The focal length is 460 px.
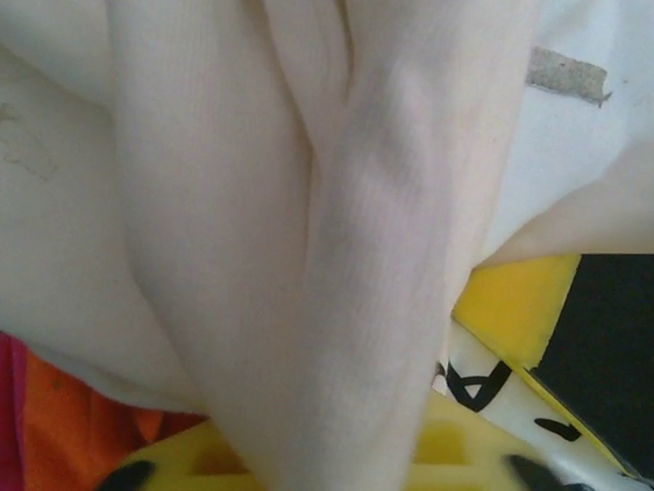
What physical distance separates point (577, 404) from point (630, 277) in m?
0.037

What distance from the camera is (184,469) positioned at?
0.204 feet

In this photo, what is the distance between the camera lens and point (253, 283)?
70mm

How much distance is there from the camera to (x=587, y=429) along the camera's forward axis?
0.116 m

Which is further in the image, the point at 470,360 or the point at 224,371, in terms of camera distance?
the point at 470,360

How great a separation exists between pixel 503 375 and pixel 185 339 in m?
0.116

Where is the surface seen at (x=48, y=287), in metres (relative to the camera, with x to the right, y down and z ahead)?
(-0.056, 0.009, 0.091)

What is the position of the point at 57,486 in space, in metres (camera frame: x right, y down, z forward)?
(-0.064, 0.057, 0.108)

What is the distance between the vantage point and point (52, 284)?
9.1 cm

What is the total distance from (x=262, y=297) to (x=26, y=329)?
5.5cm

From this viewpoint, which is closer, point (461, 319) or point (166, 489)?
point (166, 489)

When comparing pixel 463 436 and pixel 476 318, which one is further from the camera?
pixel 476 318

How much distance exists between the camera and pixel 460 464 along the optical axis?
0.202 feet

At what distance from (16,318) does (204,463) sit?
0.053 m

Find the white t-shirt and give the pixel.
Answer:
(340, 187)

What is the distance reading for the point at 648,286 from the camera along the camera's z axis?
12.2 centimetres

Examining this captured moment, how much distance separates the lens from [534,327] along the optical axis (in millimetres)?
130

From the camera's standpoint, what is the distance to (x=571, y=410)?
0.389ft
